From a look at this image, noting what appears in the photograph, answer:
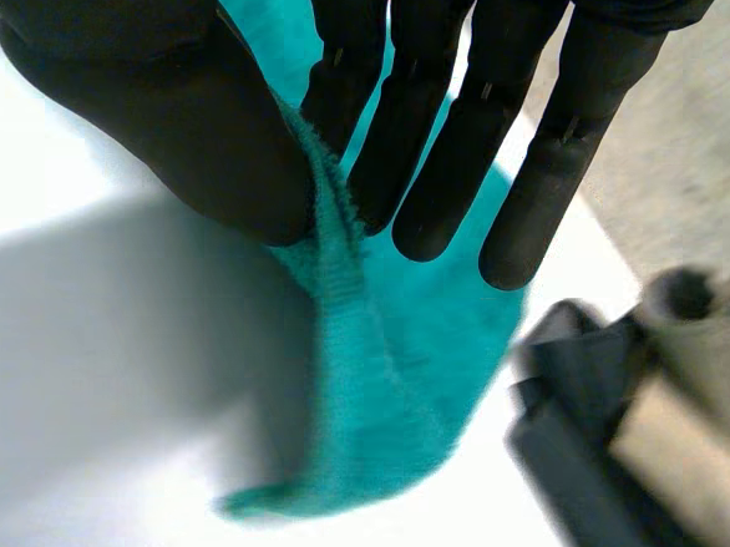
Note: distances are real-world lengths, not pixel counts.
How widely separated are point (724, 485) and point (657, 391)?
0.045 metres

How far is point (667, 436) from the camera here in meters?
0.230

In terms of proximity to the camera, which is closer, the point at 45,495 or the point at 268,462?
the point at 45,495

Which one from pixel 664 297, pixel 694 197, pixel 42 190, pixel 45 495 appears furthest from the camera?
pixel 694 197

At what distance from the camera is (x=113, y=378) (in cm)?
14.0

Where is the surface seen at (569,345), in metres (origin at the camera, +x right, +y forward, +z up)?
(0.111, 0.266, -0.039)

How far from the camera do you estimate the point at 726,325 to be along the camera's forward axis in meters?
0.222

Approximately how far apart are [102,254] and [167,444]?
6.3 cm

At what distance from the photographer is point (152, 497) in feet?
0.436

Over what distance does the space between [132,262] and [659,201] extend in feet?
2.007

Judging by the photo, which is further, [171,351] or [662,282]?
[662,282]

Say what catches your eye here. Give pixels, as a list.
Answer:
- green towel [364,390]

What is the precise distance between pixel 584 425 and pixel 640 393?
3.2 centimetres

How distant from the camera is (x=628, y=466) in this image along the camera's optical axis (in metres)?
0.235

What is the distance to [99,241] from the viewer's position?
0.513 feet

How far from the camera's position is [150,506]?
0.132 meters

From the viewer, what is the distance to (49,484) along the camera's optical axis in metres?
0.120

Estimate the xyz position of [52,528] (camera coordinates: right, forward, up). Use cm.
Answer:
(-7.5, 11.7, -6.2)
